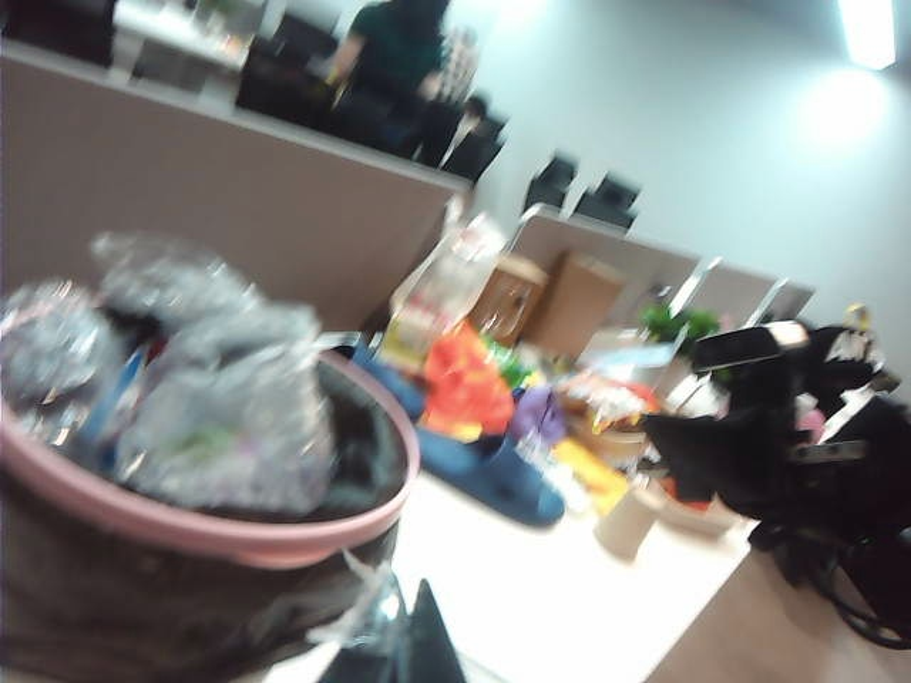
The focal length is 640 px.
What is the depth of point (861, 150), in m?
3.976
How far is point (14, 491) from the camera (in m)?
0.289
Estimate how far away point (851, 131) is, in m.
4.001
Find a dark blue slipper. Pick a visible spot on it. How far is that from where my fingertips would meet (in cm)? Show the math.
Where the fingertips would meet: pixel (404, 602), depth ≈ 9.5 cm
Dark blue slipper: pixel (486, 468), depth ≈ 90.0 cm
Ahead = object depth - fingertip depth = 90.0 - 9.5 = 80.5 cm
Right of the fingertips ≈ 3.5 cm
Down from the fingertips ≈ 13.7 cm
Total distance = √(ahead² + right² + down²) = √(80.5² + 3.5² + 13.7²) = 81.7 cm
